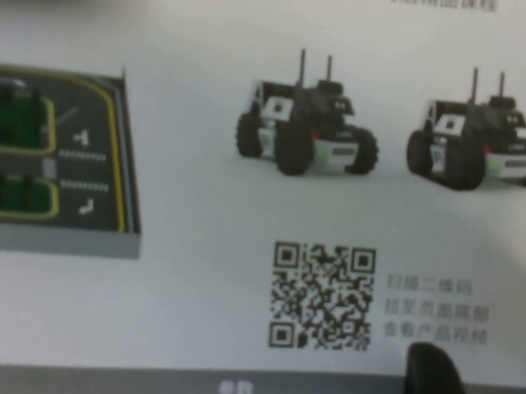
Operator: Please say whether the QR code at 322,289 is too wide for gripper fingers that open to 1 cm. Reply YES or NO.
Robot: YES
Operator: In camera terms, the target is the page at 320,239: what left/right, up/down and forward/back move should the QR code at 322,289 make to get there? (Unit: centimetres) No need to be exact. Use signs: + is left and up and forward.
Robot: (0, 1, 0)
